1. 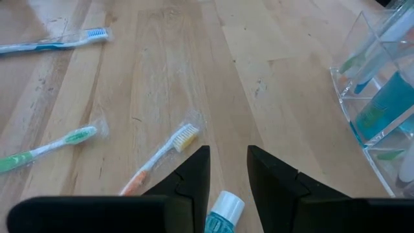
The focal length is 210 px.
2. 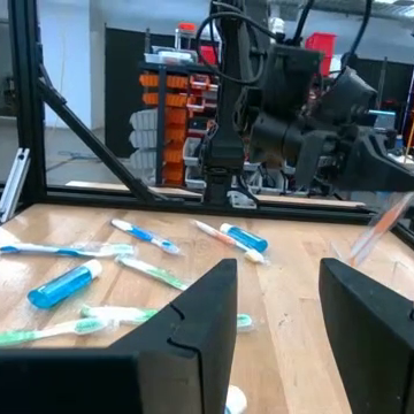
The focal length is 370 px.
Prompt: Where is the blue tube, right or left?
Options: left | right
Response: left

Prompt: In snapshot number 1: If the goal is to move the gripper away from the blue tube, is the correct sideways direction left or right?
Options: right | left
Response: left

